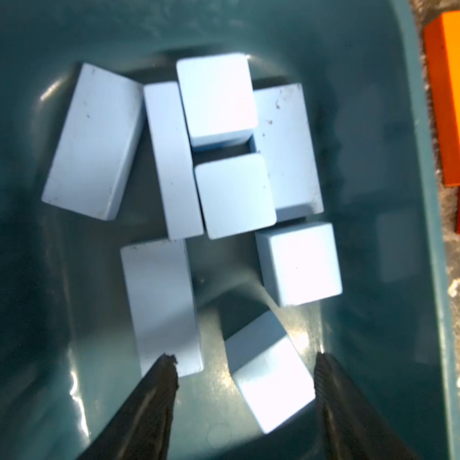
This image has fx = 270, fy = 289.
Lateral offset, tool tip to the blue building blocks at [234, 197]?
From here, 0.003 m to the left.
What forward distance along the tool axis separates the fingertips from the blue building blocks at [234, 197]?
Close to 0.040 m.
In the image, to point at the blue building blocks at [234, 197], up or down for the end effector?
Should be up.
